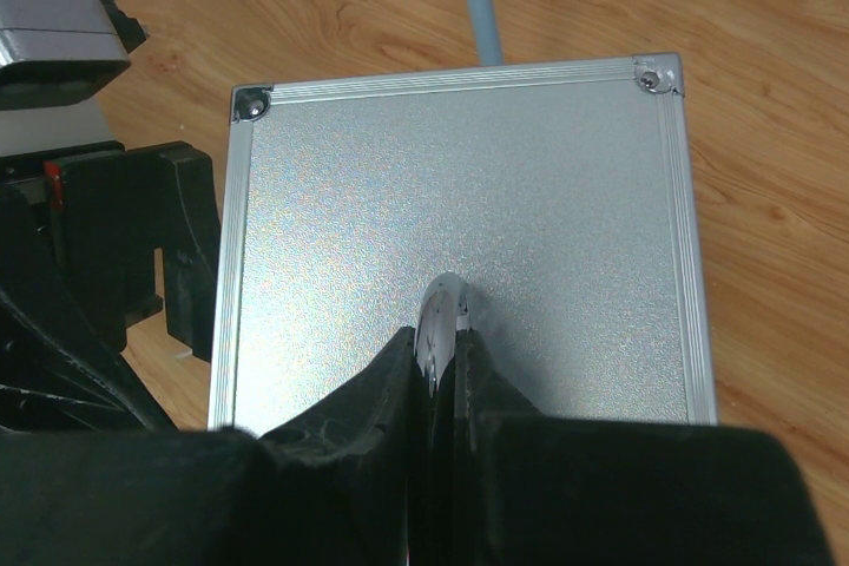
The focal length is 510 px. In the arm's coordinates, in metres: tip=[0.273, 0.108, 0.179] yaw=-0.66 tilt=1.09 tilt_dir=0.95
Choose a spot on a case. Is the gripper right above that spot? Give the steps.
Case: at (497, 173)
Where the gripper would land: (432, 341)
Gap right in the image ≈ 0.020 m
Gap up in the image ≈ 0.052 m
Image right, in the arm's axes = (cos(yaw), sin(yaw)) = (cos(-0.66), sin(-0.66)) = (0.790, -0.613)
Image up, in the arm's axes = (-sin(yaw), cos(yaw)) = (0.613, 0.790)
Move = gap right × image right + gap up × image up = 0.020 × (0.790, -0.613) + 0.052 × (0.613, 0.790) = (0.048, 0.029) m
Target = tip + move = (0.273, 0.108) + (0.048, 0.029) = (0.321, 0.137) m
Distance to move = √(0.048² + 0.029²) = 0.056 m
Lined up (within 0.02 m)? 0.056 ≥ 0.02, so no
